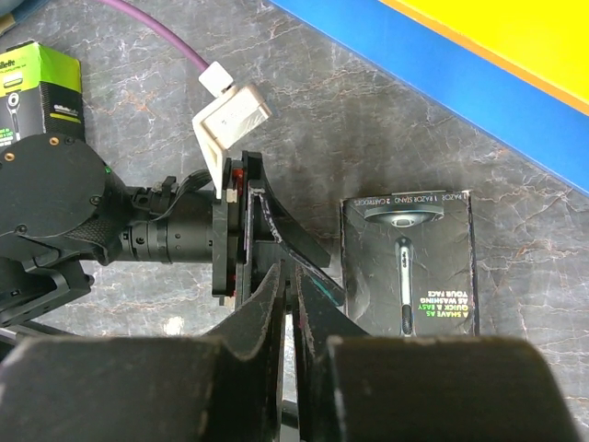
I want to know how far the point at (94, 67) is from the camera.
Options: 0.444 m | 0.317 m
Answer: 0.444 m
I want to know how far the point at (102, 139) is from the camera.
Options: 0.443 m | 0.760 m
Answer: 0.443 m
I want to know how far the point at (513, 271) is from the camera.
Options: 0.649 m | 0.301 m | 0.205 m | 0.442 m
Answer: 0.301 m
